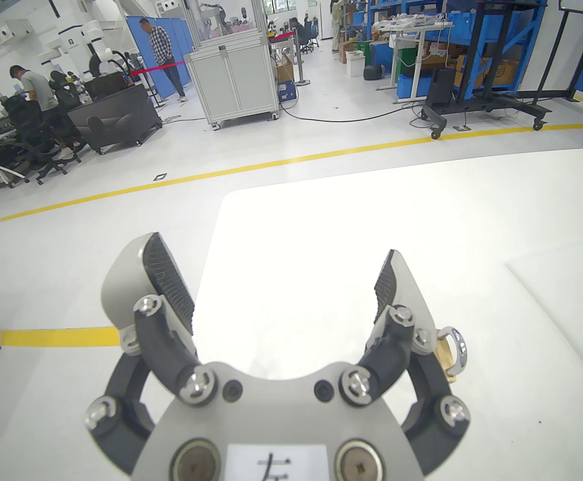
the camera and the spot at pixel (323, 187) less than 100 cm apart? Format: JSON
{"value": true}
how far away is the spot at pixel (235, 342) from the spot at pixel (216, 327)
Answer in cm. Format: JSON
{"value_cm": 3.3}
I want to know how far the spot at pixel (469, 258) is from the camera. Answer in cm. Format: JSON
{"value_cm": 27.8}
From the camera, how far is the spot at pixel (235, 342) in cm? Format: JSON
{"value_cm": 25.3}
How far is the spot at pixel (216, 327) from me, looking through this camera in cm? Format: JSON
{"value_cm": 26.9}
